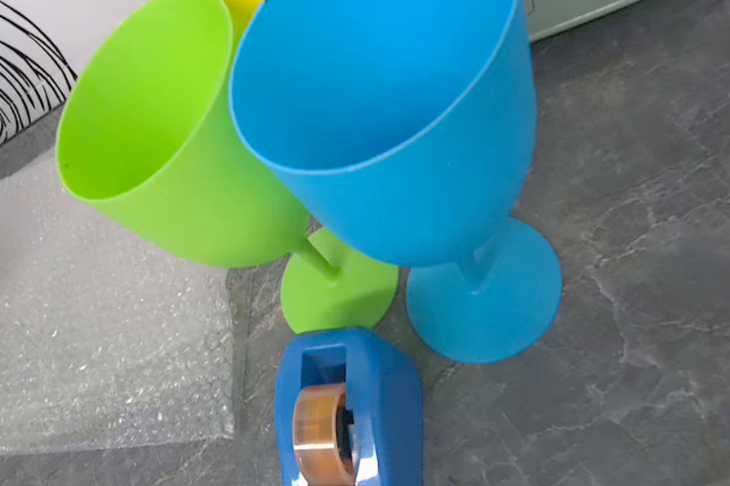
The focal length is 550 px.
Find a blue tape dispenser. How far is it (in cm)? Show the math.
Location: (350, 391)
Opposite edges: (282, 474), (422, 474)
Span in pixels = 422 - 282 = 140 px
Real span: about 6.4 cm
Distance = focal length * real span / span in pixels = 550 * 6.4 / 140 = 25.1 cm
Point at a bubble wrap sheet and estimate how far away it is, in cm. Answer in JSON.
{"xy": [83, 346], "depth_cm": 40.8}
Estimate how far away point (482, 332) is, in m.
0.27
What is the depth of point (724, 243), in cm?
23.1
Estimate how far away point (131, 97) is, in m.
0.23
